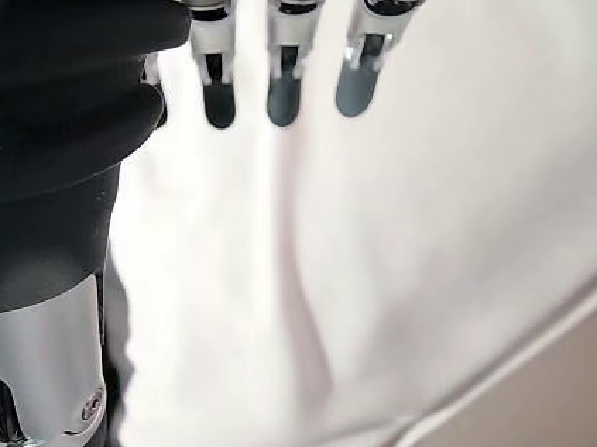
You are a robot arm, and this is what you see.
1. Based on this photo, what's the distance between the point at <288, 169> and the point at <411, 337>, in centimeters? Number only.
15.3
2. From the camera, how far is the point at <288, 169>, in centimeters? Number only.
33.5
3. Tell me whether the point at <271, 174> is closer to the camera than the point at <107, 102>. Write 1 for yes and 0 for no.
0
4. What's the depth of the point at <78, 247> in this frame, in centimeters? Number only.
6.4
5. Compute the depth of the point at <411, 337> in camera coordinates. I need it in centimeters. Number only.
34.3
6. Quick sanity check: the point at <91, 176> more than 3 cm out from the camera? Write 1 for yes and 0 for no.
1
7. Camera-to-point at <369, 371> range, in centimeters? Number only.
34.4
